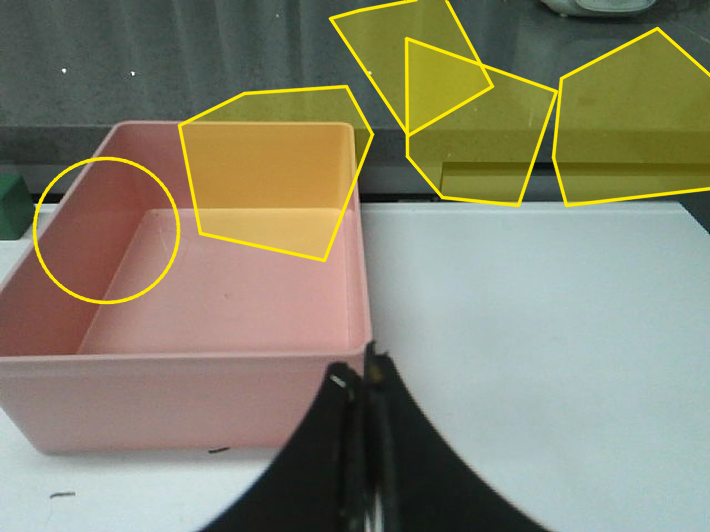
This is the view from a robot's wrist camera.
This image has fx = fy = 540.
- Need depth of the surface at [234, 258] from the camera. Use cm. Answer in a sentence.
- The z-distance from the camera to the surface at [234, 258] is 54.4 cm.
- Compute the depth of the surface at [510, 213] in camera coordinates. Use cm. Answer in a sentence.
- The surface at [510, 213] sits 62.2 cm from the camera.
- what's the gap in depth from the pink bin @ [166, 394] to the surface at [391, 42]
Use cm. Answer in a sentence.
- The difference in camera distance, the surface at [391, 42] minus the pink bin @ [166, 394], is 46.1 cm.
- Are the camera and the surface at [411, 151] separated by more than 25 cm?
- Yes.
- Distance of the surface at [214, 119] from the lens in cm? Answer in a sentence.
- The image puts the surface at [214, 119] at a depth of 58.7 cm.
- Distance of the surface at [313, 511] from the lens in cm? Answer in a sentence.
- The surface at [313, 511] appears at a camera distance of 6.5 cm.
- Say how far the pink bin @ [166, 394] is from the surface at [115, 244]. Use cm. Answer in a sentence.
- The distance separating the pink bin @ [166, 394] and the surface at [115, 244] is roughly 24.1 cm.
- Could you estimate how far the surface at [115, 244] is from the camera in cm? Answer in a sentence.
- The camera sees the surface at [115, 244] at a depth of 52.6 cm.
